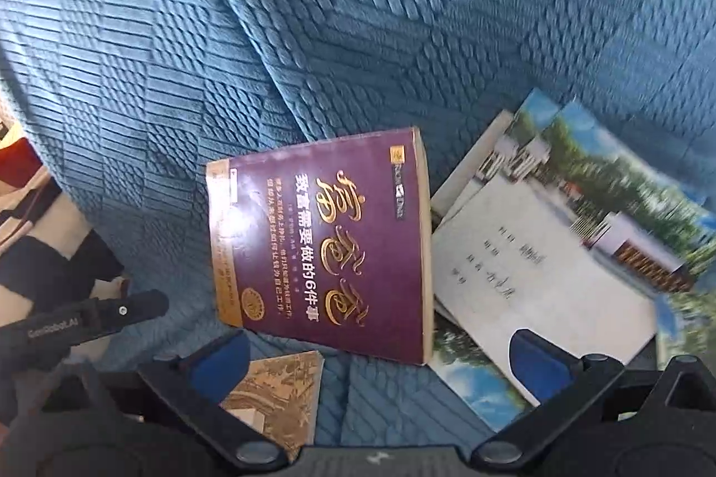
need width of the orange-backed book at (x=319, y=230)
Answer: Around 5.6 inches, I'd say.
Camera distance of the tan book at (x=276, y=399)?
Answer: Its depth is about 10.7 inches.
